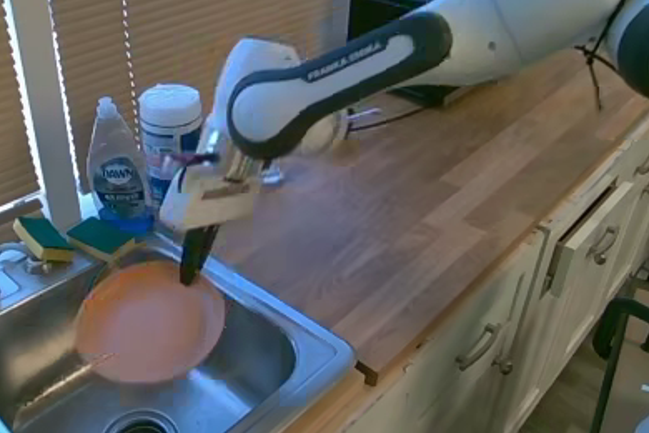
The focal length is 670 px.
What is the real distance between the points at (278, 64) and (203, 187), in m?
0.181
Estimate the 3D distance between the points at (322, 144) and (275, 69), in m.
0.121
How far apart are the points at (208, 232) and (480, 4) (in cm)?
45.1
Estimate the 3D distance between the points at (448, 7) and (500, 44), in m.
0.064
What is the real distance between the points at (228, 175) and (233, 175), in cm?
0.7
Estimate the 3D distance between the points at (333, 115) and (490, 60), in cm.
18.5
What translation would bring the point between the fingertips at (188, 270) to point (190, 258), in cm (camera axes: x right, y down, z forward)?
0.3, -1.9, -1.5
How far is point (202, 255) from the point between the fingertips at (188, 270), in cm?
3.2
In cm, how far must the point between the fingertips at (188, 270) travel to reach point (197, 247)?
4.6
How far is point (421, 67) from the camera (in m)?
0.680
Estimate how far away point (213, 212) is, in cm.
89.0
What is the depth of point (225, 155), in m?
0.860
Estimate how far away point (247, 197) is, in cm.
96.2
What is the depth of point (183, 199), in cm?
82.4
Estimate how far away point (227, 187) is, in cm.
90.0
